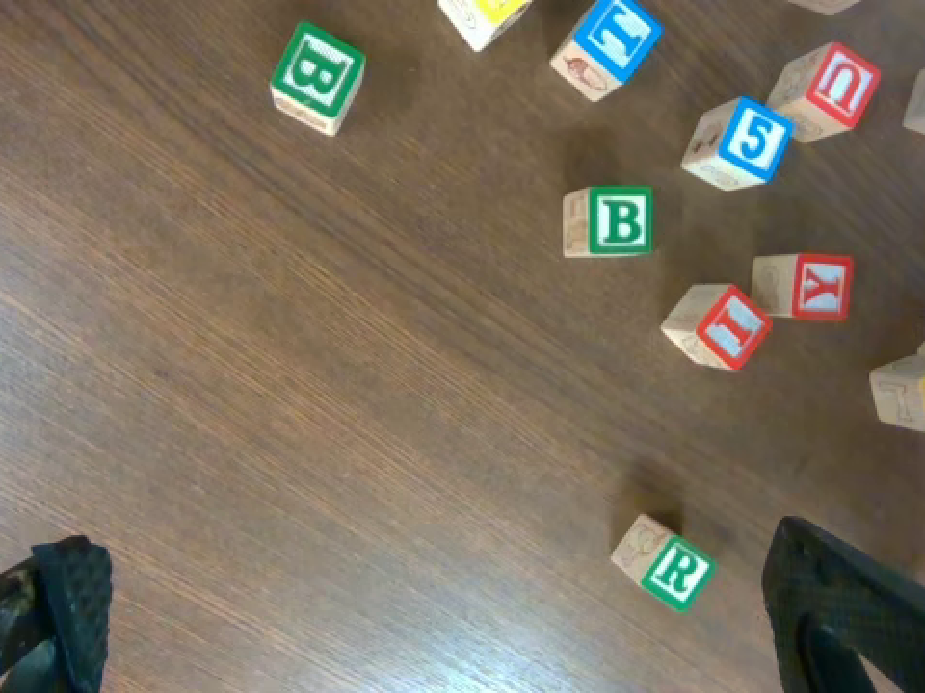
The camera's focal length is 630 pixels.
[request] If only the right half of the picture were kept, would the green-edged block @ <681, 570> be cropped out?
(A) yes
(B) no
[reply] (B)
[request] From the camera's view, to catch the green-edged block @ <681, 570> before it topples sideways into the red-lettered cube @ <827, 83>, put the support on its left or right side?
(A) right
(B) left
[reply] (A)
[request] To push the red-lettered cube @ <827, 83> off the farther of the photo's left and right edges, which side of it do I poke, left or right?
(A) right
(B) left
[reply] (A)
